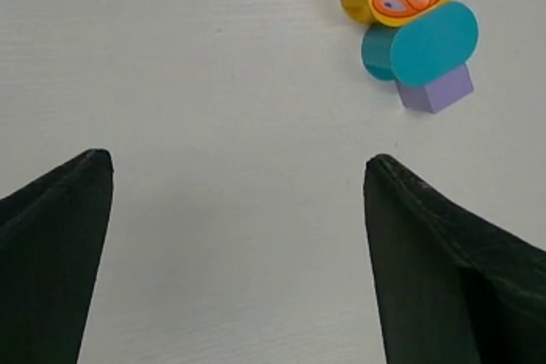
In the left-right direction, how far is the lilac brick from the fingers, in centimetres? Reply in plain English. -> Looks like 10.5cm right.
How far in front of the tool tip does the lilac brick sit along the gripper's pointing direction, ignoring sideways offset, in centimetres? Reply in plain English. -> It's 14.2cm.
